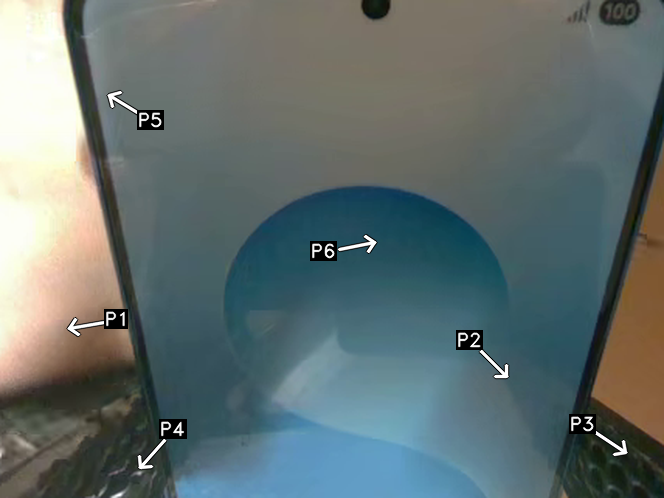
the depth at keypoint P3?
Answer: Approximately 0.072 meters
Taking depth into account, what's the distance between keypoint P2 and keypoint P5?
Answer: Approximately 0.068 meters
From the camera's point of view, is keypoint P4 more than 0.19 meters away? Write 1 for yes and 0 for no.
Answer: 0
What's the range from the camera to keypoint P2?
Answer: Approximately 0.077 meters
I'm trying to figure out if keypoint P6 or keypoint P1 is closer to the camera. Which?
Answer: Keypoint P6
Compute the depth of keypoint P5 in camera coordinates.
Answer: Approximately 0.064 meters
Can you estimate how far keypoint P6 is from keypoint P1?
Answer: Approximately 0.362 meters
